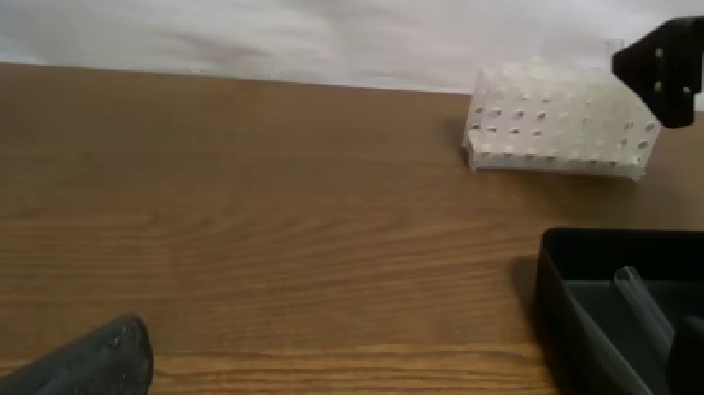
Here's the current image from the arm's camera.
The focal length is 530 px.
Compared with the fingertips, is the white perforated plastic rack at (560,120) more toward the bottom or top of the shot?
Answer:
top
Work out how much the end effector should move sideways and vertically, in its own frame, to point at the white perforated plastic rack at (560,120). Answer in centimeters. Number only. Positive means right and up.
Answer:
11.7, -11.7
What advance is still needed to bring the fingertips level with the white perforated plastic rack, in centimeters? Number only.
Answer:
38.9
